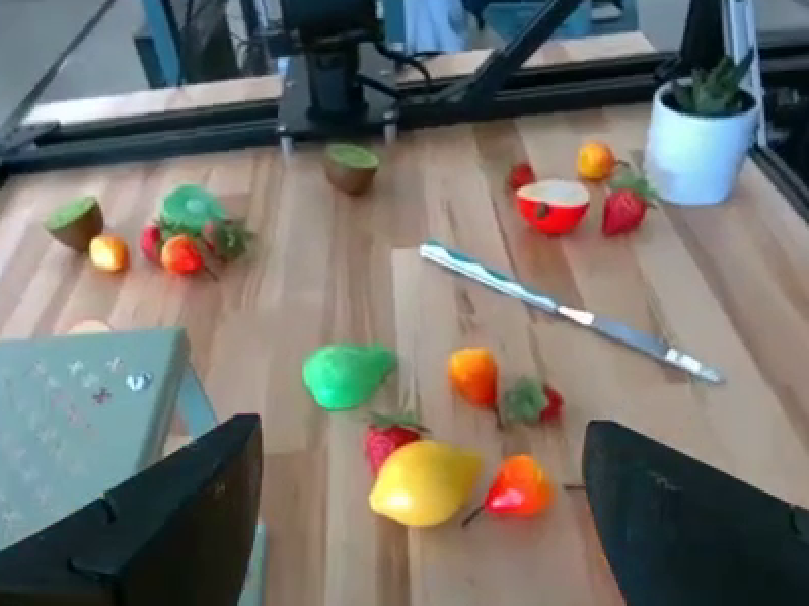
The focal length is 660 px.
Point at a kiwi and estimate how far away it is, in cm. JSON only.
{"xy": [78, 223], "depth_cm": 56.4}
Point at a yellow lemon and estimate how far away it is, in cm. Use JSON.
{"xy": [428, 473], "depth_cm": 33.1}
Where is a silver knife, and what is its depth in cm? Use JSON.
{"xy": [432, 250], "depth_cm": 50.9}
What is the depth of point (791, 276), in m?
0.453
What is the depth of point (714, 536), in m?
0.073
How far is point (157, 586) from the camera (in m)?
0.066
